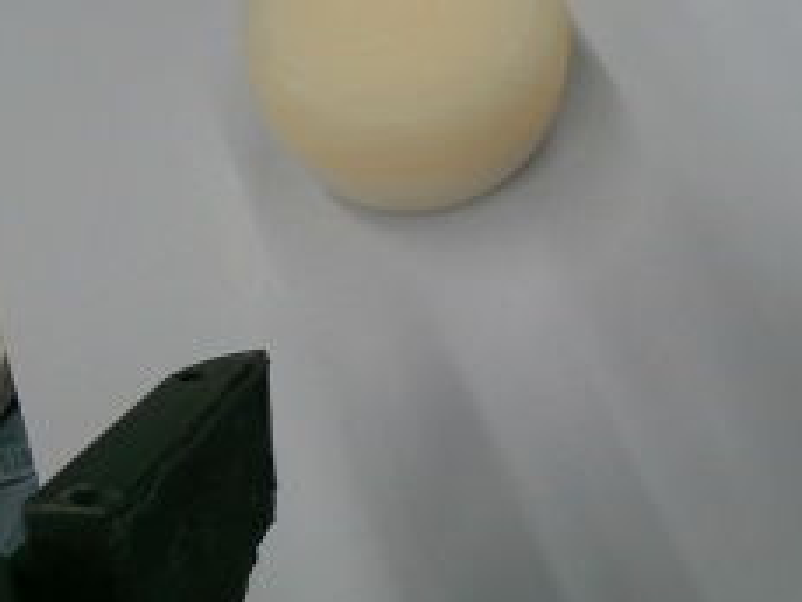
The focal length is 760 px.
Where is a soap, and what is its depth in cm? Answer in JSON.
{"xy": [408, 12], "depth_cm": 13.7}
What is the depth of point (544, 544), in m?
0.14
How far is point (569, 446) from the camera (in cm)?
14.8
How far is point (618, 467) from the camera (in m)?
0.14
